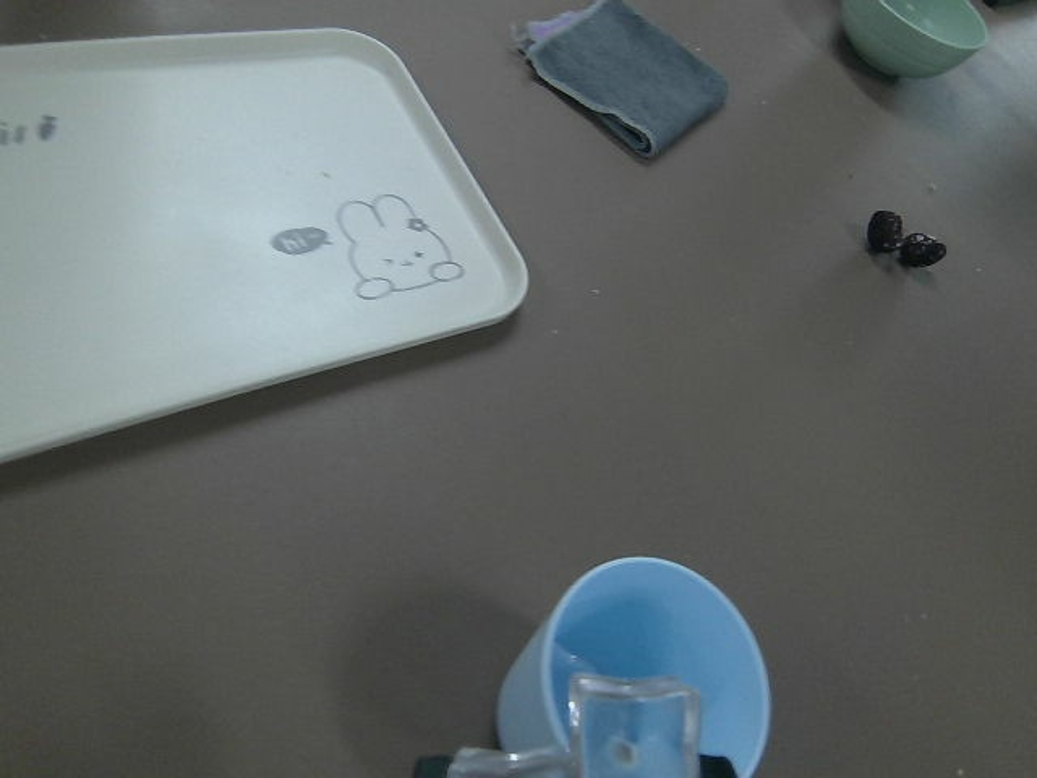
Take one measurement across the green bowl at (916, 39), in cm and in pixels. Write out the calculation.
Actual span ≈ 12.5 cm
Edge pixels: (849, 38), (987, 38)
Apparent span = 987 − 849 = 138 px
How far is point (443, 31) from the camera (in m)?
0.505
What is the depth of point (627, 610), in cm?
28.2
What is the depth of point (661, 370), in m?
0.412
